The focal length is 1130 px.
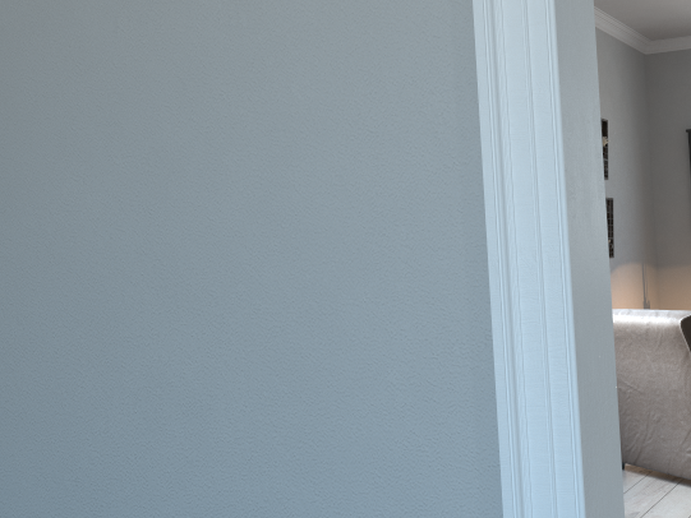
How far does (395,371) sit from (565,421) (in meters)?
0.33

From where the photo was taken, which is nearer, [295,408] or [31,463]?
[295,408]

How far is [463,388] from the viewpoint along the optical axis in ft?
6.34

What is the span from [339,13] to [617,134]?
6.40m

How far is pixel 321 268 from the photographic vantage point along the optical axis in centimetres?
206

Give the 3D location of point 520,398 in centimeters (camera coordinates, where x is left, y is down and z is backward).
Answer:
(-29, 23, -185)

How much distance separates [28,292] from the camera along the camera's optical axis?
7.91 ft

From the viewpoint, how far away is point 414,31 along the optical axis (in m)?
1.96

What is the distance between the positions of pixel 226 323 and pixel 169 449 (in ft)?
0.93

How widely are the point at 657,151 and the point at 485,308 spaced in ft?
24.3

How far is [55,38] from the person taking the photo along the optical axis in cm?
236

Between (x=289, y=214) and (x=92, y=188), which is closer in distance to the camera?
(x=289, y=214)

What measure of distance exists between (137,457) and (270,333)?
0.40m

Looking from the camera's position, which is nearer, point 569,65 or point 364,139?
point 569,65

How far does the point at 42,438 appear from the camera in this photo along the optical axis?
94.5 inches

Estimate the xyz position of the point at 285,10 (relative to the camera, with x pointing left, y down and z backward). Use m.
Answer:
(0.11, -0.45, -2.09)

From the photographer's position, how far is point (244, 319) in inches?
84.6

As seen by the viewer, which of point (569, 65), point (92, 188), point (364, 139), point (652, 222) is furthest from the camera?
point (652, 222)

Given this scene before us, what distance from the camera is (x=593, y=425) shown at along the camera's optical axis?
1.88m

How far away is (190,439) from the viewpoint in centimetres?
222

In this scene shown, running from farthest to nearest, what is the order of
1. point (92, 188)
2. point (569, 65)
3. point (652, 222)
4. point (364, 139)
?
point (652, 222) → point (92, 188) → point (364, 139) → point (569, 65)

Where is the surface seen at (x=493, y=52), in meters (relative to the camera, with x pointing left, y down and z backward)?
(-0.24, -0.34, -1.85)

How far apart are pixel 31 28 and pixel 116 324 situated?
0.64 m
